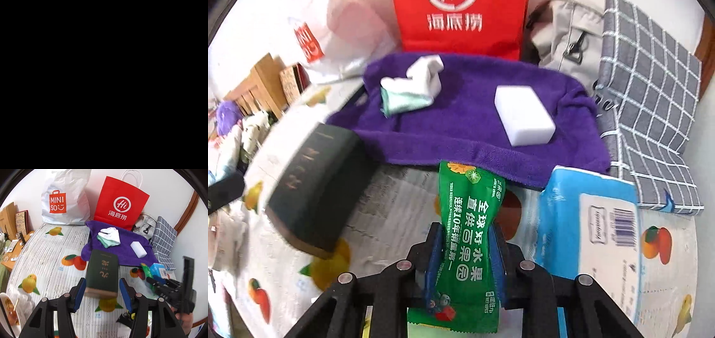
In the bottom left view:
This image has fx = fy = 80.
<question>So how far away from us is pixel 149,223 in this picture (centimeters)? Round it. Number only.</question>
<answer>38</answer>
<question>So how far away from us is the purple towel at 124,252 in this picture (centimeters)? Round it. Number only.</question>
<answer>34</answer>
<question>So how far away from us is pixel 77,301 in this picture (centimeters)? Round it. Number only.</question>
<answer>8</answer>
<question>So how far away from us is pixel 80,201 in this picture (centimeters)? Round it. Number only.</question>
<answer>24</answer>
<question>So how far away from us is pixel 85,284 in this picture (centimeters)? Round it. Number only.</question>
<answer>11</answer>
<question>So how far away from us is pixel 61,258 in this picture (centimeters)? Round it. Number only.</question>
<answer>24</answer>
